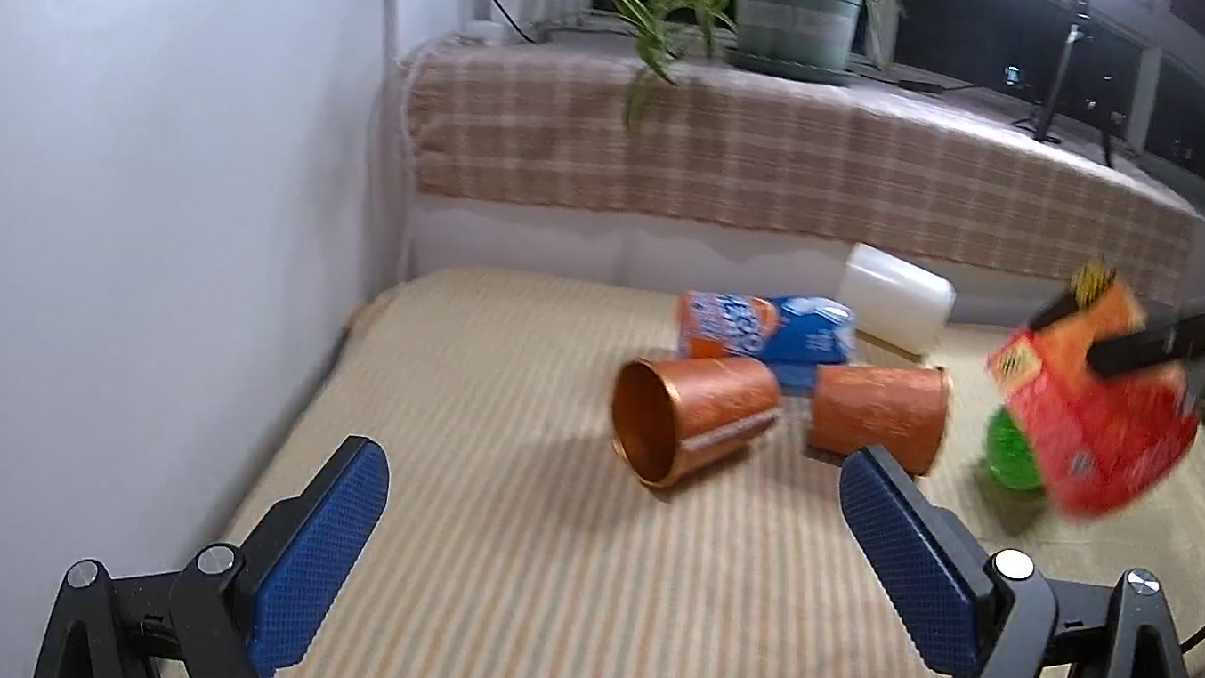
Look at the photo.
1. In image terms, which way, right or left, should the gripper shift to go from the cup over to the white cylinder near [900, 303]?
Right.
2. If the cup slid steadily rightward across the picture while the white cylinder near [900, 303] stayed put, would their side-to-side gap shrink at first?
Yes.
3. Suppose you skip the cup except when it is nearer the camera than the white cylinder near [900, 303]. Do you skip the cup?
No.
